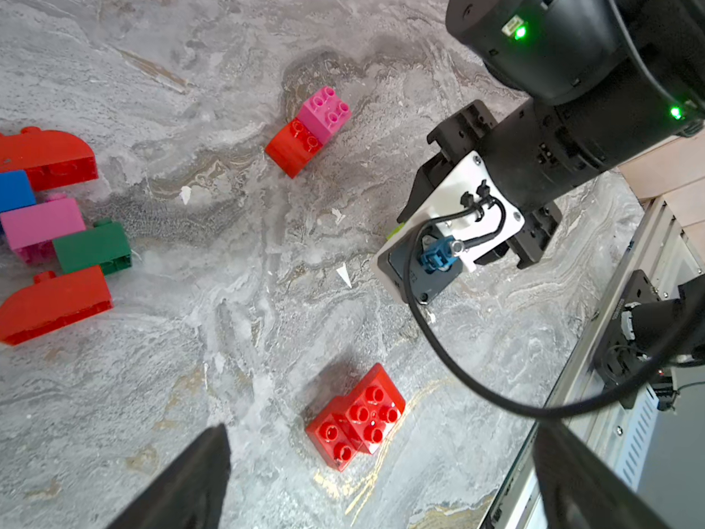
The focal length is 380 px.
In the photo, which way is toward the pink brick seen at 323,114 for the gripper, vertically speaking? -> up
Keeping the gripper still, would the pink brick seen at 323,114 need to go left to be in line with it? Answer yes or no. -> No
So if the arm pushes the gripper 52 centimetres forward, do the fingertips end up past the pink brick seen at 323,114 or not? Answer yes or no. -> Yes
